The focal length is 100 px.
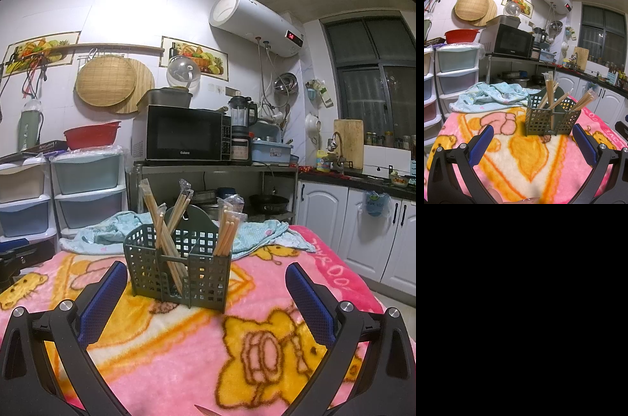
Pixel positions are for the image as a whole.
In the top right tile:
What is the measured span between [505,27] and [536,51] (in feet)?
1.66

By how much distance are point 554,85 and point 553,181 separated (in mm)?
289

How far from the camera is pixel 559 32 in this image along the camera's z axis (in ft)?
4.75

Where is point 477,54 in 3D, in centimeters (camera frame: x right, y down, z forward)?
(-36.7, -34.7, 59.1)

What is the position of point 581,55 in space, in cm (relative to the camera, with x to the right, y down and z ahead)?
(109.1, -92.8, 154.5)

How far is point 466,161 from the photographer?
0.168ft

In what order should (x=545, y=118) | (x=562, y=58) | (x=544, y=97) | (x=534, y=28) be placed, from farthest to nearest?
(x=562, y=58) > (x=534, y=28) > (x=544, y=97) > (x=545, y=118)

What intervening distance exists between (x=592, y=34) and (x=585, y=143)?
2452 mm

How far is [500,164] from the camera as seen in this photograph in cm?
19.7

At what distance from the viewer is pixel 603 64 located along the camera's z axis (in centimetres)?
133.3

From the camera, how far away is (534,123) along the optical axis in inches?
11.39

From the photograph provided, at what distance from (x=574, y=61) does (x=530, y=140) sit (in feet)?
5.80

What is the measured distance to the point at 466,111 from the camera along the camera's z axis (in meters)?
0.34

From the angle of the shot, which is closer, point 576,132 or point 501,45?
point 576,132

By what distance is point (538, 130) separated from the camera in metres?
0.31

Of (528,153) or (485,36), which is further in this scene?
(485,36)

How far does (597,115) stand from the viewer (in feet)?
1.57
